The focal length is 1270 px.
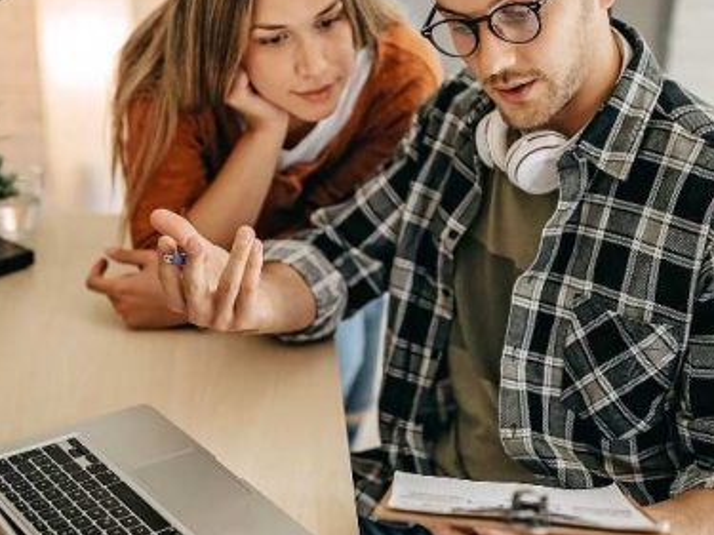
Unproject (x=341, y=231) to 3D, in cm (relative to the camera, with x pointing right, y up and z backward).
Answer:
(-2, 5, -160)

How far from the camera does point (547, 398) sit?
1367 mm

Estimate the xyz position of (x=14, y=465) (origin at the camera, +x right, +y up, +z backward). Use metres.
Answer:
(-0.33, -0.19, -1.22)

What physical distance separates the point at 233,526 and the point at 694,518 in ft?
1.38

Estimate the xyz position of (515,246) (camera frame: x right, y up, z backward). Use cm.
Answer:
(18, 2, -145)

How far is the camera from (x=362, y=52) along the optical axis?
183cm

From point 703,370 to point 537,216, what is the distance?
0.28 m

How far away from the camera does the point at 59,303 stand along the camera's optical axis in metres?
1.59

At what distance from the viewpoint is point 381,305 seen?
2.45m

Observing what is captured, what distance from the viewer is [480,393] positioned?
58.5 inches

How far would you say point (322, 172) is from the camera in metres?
1.89

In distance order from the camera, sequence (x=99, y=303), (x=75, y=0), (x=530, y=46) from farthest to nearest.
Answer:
(x=75, y=0) → (x=99, y=303) → (x=530, y=46)

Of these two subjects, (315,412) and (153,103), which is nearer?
(315,412)

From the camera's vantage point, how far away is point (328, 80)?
1.75 m

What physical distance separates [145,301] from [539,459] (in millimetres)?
500

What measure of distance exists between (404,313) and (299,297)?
14cm

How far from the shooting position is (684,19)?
3.56 metres

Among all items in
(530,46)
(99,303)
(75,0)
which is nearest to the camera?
(530,46)

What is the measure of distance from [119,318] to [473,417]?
17.6 inches

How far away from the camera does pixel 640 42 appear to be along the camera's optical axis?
4.55 ft

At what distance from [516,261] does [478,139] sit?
149mm

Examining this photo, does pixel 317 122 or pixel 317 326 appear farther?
pixel 317 122

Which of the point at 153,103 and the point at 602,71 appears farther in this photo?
the point at 153,103
